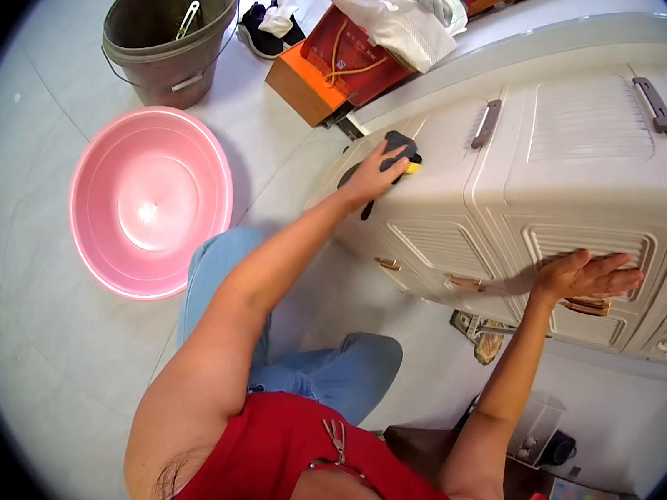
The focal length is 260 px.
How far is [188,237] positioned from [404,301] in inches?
33.94

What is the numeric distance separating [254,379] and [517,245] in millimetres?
470

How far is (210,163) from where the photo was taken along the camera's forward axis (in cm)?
55.2

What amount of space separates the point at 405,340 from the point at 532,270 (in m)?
0.968

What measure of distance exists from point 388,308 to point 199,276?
787 millimetres

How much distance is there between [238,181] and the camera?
2.385ft

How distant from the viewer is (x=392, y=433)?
1.060 m

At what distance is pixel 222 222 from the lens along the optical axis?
0.568 metres

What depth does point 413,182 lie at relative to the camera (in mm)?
394

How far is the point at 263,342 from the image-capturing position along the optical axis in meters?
0.469

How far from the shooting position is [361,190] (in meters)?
0.399

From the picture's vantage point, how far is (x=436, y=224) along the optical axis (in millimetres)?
379

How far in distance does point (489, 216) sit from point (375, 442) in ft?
1.131

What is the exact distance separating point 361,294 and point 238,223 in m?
0.506

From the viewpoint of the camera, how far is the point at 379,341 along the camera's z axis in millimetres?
650

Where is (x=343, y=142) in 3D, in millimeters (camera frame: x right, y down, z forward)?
(31, -374, 840)

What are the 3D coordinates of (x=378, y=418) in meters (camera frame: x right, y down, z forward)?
(0.226, 0.932, 1.170)

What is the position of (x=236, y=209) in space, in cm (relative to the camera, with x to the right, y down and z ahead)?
(-29.1, -11.6, 72.2)
